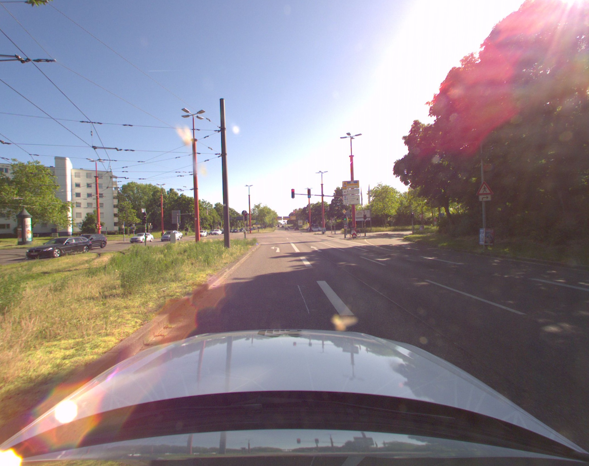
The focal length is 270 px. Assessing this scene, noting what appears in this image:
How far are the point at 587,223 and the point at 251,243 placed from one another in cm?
1898

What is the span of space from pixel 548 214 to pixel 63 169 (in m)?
90.2

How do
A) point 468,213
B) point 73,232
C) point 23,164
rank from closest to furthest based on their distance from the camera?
point 468,213
point 23,164
point 73,232

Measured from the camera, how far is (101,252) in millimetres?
19831

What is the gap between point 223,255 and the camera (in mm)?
10678

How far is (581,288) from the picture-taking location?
681cm

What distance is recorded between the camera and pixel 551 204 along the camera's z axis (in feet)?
54.5

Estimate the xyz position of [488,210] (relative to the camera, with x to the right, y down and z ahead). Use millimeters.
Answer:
(13326, -1567, 19667)

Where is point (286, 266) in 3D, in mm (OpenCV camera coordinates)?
(-367, 1283, 10397)

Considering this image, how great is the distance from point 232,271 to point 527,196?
22235 millimetres

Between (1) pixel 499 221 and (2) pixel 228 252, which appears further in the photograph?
(1) pixel 499 221

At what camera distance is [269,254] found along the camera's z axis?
49.5 feet

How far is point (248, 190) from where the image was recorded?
70.4m

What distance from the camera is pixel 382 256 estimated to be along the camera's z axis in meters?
13.6

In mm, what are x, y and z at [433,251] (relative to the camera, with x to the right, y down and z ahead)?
(8078, 1050, 16476)

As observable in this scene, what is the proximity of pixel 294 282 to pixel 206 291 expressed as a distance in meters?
2.42

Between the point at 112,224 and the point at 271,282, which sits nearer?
the point at 271,282

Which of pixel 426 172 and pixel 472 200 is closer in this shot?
pixel 472 200

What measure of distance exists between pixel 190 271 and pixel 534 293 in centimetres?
869

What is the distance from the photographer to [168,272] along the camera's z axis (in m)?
8.42

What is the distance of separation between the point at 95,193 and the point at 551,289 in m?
47.9

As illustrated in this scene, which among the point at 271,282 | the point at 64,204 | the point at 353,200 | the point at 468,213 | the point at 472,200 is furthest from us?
the point at 64,204

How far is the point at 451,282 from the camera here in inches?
293
